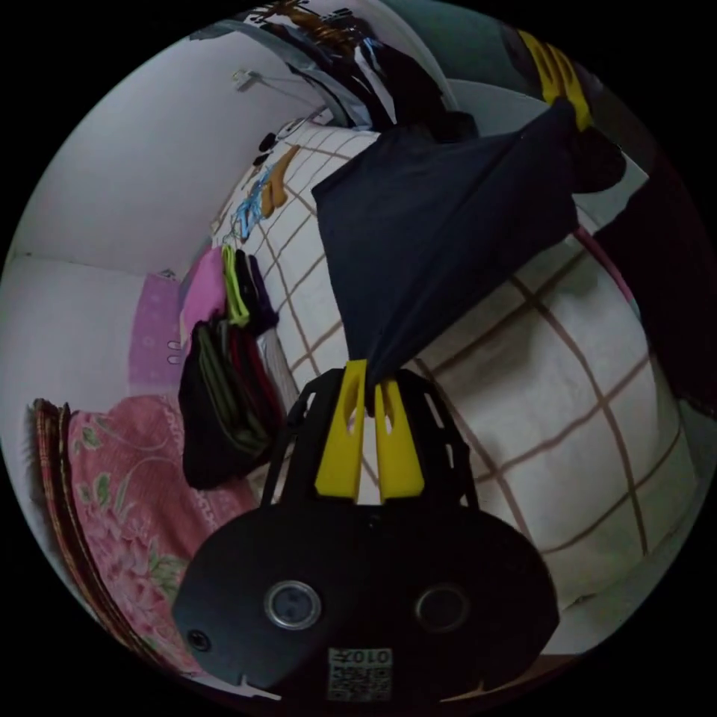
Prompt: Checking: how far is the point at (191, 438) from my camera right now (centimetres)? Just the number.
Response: 37.7

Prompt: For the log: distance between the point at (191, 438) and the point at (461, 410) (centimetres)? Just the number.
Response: 57.0

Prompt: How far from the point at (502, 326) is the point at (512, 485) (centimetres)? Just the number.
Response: 24.2

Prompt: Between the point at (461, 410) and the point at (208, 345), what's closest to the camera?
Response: point at (461, 410)

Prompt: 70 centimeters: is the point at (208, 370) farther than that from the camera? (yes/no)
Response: no

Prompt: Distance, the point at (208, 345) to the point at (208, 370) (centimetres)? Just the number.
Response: 6.2

